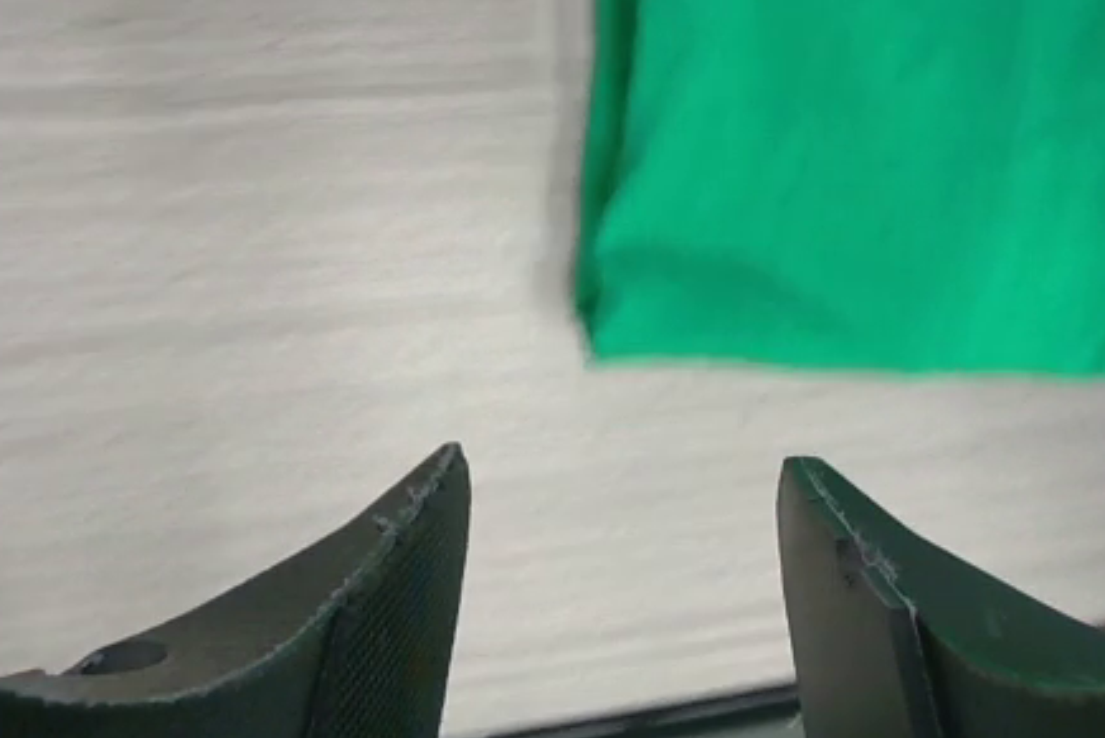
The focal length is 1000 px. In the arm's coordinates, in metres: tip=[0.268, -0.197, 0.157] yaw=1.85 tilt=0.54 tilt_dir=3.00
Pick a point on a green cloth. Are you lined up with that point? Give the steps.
Green cloth: at (951, 1)
Where the gripper would land: (508, 217)
Gap right in the image ~ 0.128 m
Gap up in the image ~ 0.059 m
Image right, in the arm's axes = (cos(yaw), sin(yaw)) = (cos(1.85), sin(1.85)) = (-0.276, 0.961)
Image up, in the arm's axes = (-sin(yaw), cos(yaw)) = (-0.961, -0.276)
Move = gap right * image right + gap up * image up = 0.128 * (-0.276, 0.961) + 0.059 * (-0.961, -0.276) = (-0.092, 0.107) m
Goal = tip + move = (0.268, -0.197) + (-0.092, 0.107) = (0.176, -0.090) m
Length of the move = sqrt((-0.092)**2 + 0.107**2) = 0.141 m
Lined up (within 0.02 m)? 0.141 >= 0.02, so no
